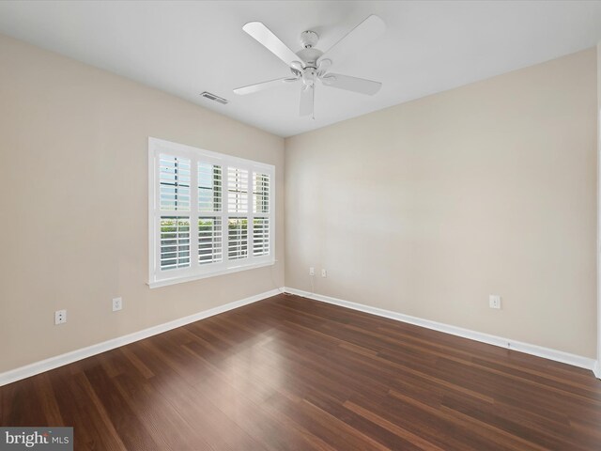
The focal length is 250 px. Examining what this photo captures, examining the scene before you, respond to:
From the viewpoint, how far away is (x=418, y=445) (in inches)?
55.1

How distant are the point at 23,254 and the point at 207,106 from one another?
7.65ft

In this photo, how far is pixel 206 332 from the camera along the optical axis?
9.34ft

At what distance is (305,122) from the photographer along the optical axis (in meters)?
3.72

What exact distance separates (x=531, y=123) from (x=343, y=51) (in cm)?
199

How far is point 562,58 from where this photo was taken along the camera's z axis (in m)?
2.20

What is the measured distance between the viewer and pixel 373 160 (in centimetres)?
338

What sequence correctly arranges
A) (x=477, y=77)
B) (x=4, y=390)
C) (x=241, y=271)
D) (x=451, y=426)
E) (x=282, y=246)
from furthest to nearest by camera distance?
(x=282, y=246) > (x=241, y=271) > (x=477, y=77) > (x=4, y=390) > (x=451, y=426)

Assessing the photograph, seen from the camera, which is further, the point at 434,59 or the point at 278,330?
the point at 278,330

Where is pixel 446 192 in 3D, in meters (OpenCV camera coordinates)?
(1.62, -0.37, 2.81)

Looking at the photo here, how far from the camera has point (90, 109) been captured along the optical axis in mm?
2346

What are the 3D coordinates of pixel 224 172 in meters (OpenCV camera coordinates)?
(-1.04, -0.73, 3.48)

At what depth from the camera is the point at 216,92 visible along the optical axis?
283cm

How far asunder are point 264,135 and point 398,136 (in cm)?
204

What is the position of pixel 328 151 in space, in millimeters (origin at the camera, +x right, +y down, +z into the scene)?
(421, -1121, 3842)

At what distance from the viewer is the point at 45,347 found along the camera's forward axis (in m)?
2.11

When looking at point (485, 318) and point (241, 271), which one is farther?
point (241, 271)

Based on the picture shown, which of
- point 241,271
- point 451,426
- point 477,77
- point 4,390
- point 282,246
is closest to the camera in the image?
point 451,426

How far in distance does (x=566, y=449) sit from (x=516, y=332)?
1236mm

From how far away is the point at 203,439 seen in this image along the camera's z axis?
1.45 meters

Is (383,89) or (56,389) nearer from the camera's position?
(56,389)

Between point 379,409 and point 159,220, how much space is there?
271cm

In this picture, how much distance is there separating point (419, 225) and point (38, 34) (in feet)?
12.7
